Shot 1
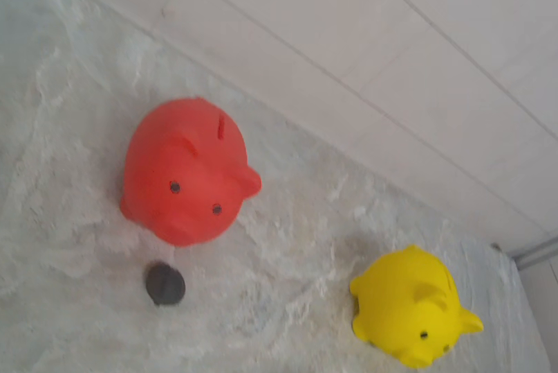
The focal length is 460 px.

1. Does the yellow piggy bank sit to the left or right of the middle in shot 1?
right
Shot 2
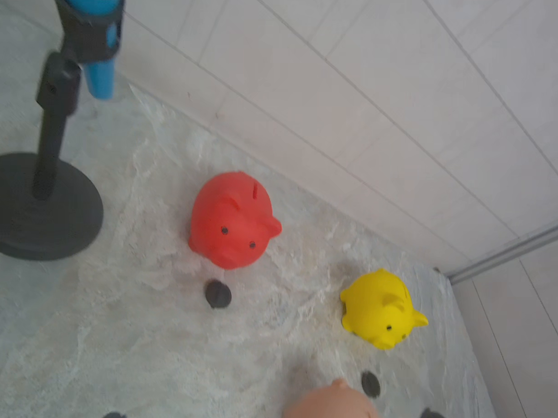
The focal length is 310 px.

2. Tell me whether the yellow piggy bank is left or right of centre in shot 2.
right
